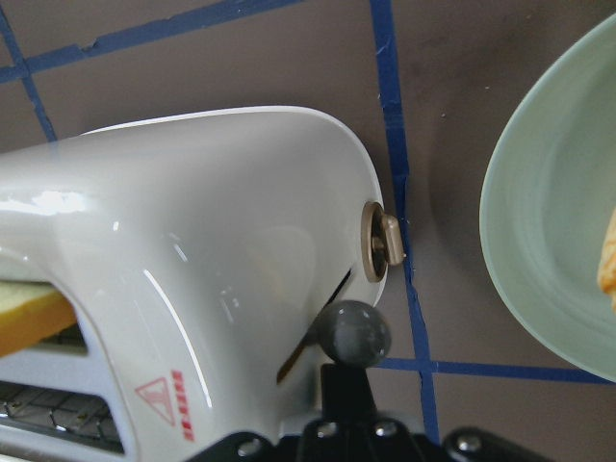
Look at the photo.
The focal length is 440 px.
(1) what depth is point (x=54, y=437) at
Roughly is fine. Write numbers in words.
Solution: eighteen centimetres
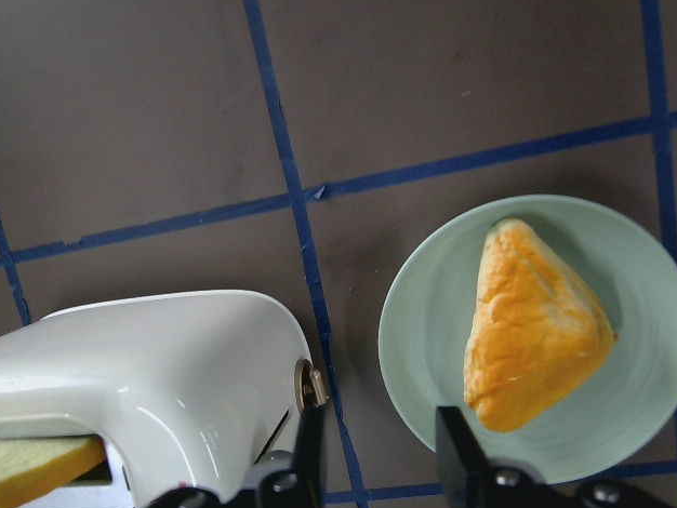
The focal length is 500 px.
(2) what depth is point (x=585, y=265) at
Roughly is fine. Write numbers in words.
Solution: thirty-three centimetres
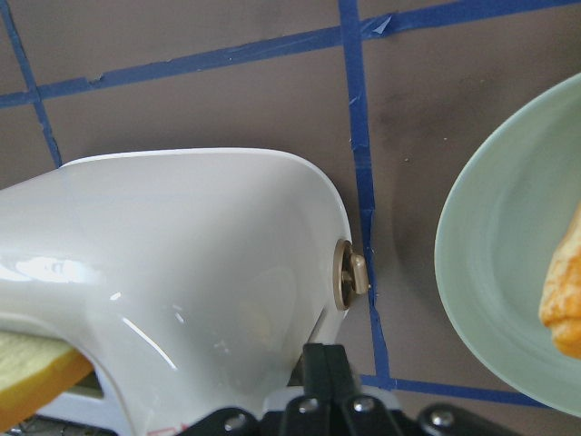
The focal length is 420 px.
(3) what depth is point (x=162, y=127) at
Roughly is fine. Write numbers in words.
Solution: twenty-nine centimetres
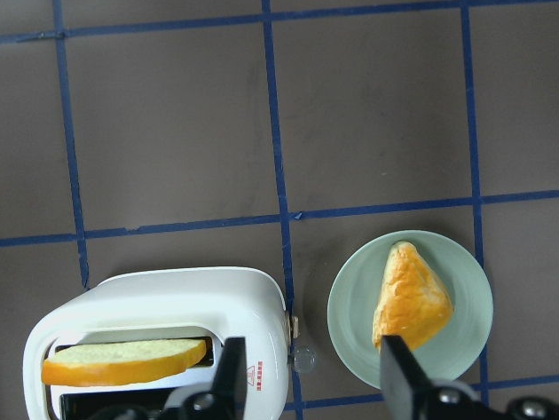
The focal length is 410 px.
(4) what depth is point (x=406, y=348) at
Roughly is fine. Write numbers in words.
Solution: fourteen centimetres
